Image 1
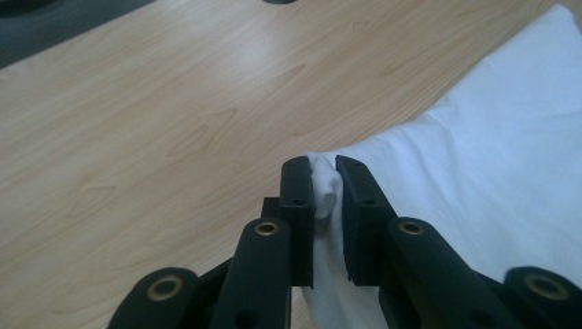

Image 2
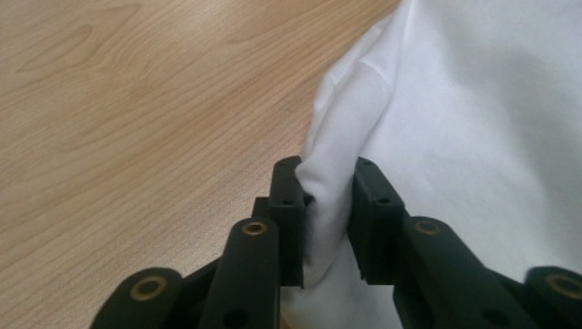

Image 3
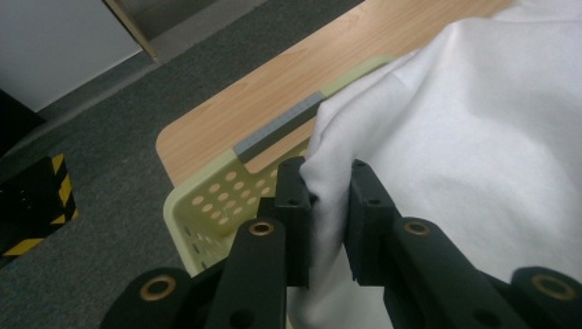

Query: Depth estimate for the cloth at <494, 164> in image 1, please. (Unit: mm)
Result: approximately 196 millimetres
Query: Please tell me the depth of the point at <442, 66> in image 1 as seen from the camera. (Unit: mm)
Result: approximately 244 millimetres
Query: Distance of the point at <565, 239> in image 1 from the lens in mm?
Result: approximately 168 millimetres
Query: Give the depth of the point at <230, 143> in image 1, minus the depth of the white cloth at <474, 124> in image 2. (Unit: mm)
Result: 89 millimetres
